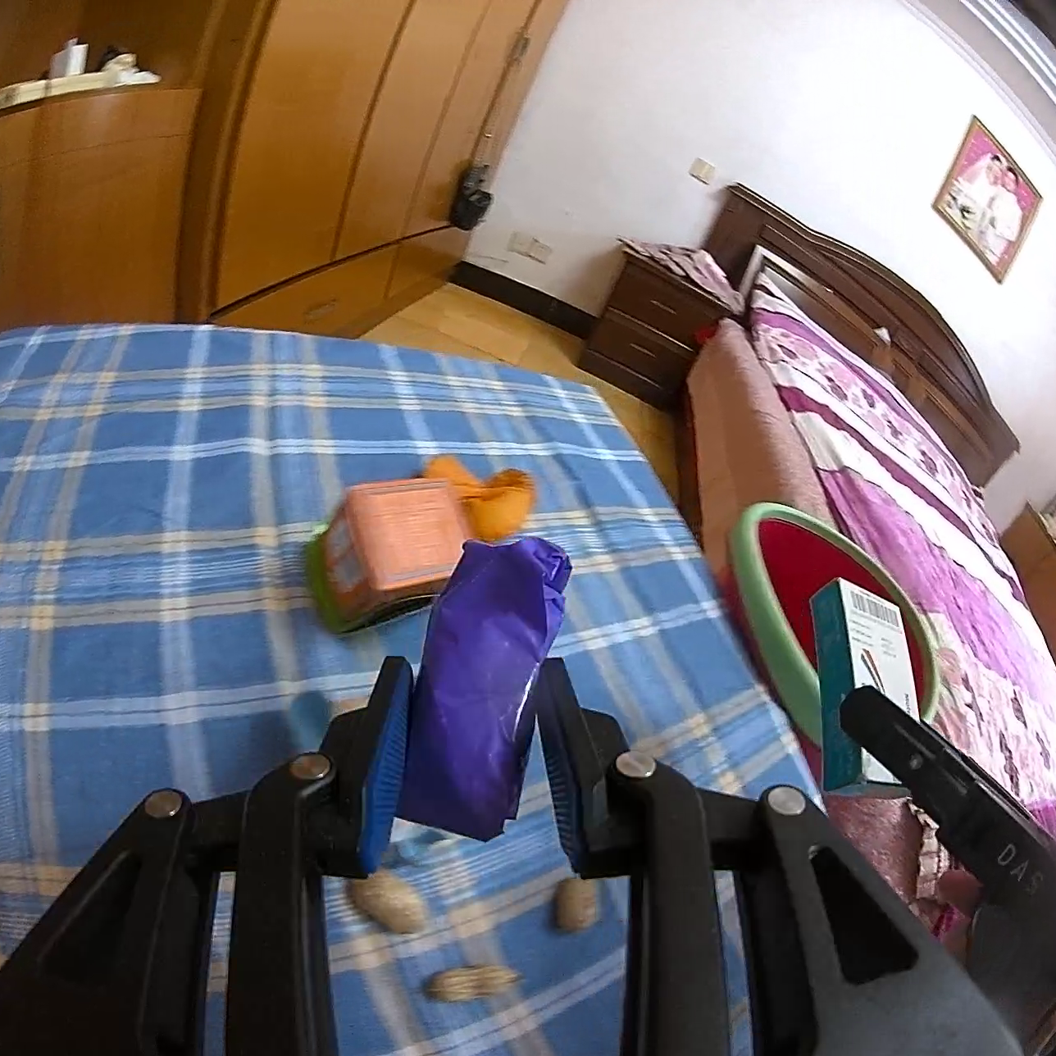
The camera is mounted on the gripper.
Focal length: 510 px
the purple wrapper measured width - 25 mm
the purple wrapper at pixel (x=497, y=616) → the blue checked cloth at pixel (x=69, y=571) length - 202 mm
